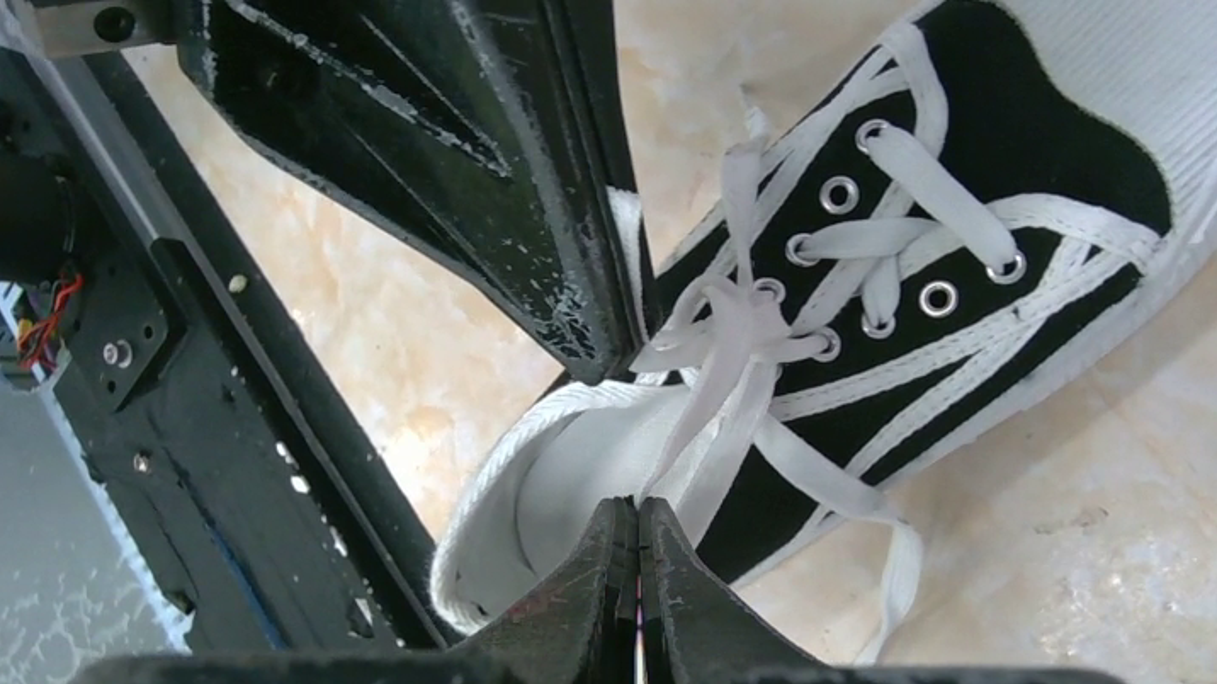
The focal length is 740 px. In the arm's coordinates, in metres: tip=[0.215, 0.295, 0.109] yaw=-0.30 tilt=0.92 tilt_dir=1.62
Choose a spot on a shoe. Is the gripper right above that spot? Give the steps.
Shoe: pixel (939, 247)
Spot straight below the gripper: (760, 471)
Gap right in the picture ≈ 0.054 m
Gap up in the picture ≈ 0.059 m
Picture right, in the arm's axes = (cos(yaw), sin(yaw)) = (cos(-0.30), sin(-0.30)) = (0.955, -0.296)
Picture up, in the arm's axes = (-sin(yaw), cos(yaw)) = (0.296, 0.955)
Move = gap right × picture right + gap up × picture up = 0.054 × (0.955, -0.296) + 0.059 × (0.296, 0.955) = (0.069, 0.040) m
Goal = tip + move = (0.215, 0.295) + (0.069, 0.040) = (0.284, 0.335) m
Length of the move = √(0.069² + 0.040²) = 0.080 m
Lined up (within 0.02 m)? 0.080 ≥ 0.02, so no
